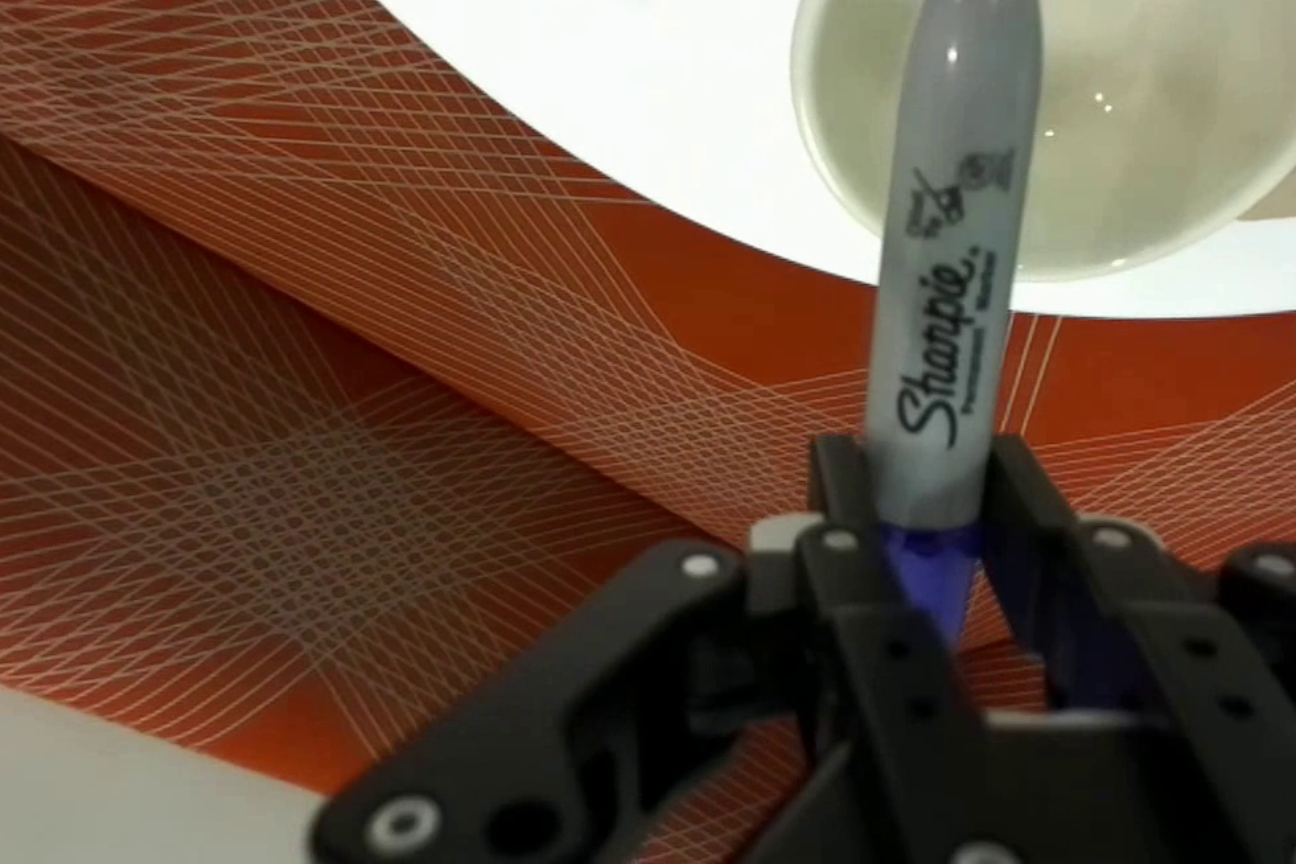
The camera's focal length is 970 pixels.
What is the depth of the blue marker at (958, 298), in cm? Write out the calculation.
Real span ≈ 2.0 cm
Endpoints: (879, 288), (1009, 305)
Apparent span = √((1009 − 879)² + (305 − 288)²) = 131 px
Depth = focal length × real span / apparent span = 970 × 2.0 / 131 = 14.8 cm
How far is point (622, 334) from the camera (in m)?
0.746
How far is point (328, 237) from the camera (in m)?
0.714
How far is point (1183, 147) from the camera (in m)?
0.266
